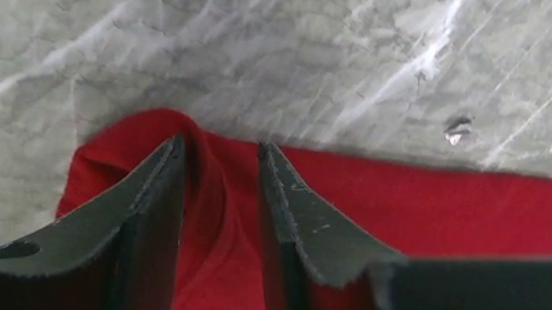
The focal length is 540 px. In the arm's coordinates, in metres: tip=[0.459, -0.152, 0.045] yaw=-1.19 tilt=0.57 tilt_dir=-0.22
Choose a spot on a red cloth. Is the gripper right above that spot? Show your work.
Red cloth: pixel (424, 210)
Spot straight below the gripper: (193, 108)
Error right in the picture ~ 0.094 m
Error up in the picture ~ -0.058 m
Picture right, in the arm's axes = (cos(yaw), sin(yaw)) = (cos(-1.19), sin(-1.19)) = (0.372, -0.928)
Picture up, in the arm's axes = (-sin(yaw), cos(yaw)) = (0.928, 0.372)
Move = error right * picture right + error up * picture up = 0.094 * (0.372, -0.928) + (-0.058) * (0.928, 0.372) = (-0.019, -0.109) m
Goal = tip + move = (0.459, -0.152) + (-0.019, -0.109) = (0.440, -0.261) m
Length of the move = sqrt((-0.019)**2 + (-0.109)**2) = 0.111 m
Lined up (within 0.02 m)? 0.111 >= 0.02, so no
